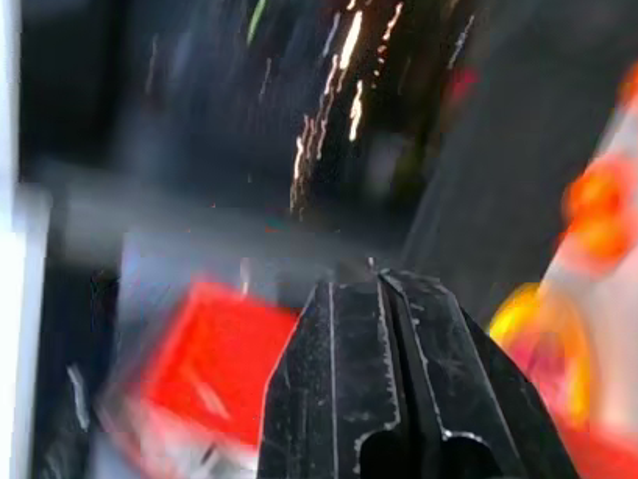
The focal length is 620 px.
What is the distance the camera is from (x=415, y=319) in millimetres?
76

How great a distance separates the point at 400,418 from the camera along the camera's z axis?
0.205 feet

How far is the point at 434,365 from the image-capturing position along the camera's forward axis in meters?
0.069

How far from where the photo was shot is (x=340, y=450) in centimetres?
6.0

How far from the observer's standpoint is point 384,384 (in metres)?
0.066

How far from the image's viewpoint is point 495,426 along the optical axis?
0.205 feet

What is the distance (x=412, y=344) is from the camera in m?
0.072
